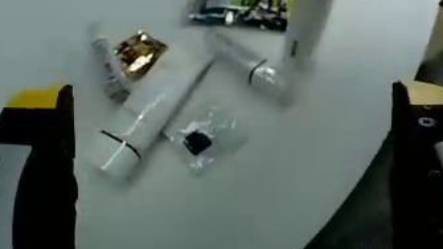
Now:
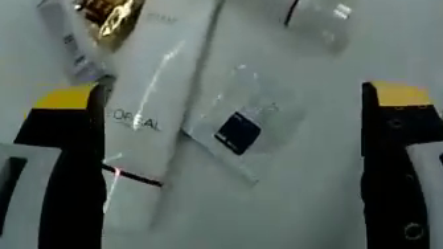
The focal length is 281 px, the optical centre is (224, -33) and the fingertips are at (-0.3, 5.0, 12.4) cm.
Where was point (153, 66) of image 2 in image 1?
[155, 93]
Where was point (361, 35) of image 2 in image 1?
[307, 99]
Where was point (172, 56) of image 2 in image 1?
[170, 90]
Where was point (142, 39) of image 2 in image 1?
[152, 76]
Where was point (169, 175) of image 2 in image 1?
[147, 154]
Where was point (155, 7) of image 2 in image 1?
[165, 60]
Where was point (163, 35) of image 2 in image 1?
[166, 76]
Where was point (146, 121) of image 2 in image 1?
[143, 119]
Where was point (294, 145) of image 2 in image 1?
[235, 156]
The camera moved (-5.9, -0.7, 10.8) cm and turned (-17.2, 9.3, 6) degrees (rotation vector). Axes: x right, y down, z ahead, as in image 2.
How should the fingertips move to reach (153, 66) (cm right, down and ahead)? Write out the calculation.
Match in image 1: (155, 93)
Lens distortion: too large to triangulate
Depth: about 15.9 cm
Right of the camera: about -4.3 cm
Down from the camera: about 6.0 cm
From the fingertips = (right, down, depth) - fingertips = (-4.3, 6.0, 15.9) - (-0.3, 5.0, 12.4) = (-4.0, 1.0, 3.5) cm
Between the fingers? no
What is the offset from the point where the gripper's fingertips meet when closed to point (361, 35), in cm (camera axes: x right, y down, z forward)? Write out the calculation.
Match in image 1: (307, 99)
Lens distortion: large, but it has little effect on this depth
Without the rotation = (307, 99) rotated by (17.2, -9.3, -6) degrees = (262, -2)
Parallax in x = 262 - 361 = -99 px
Pixels from centre = 262 - 224 = 38 px
Depth = (focal length * move right - pixels from centre * move ahead) / parallax = (281 * (-5.9) - 38 * 10.8) / (-99) = (-1657.9 - 410.4) / (-99) = -2068.3 / (-99) = 20.9 cm
Right of the camera: about 11.5 cm
Down from the camera: about 5.6 cm
From the fingertips = (right, down, depth) - fingertips = (11.5, 5.6, 20.9) - (-0.3, 5.0, 12.4) = (11.8, 0.6, 8.5) cm
Between the fingers? no
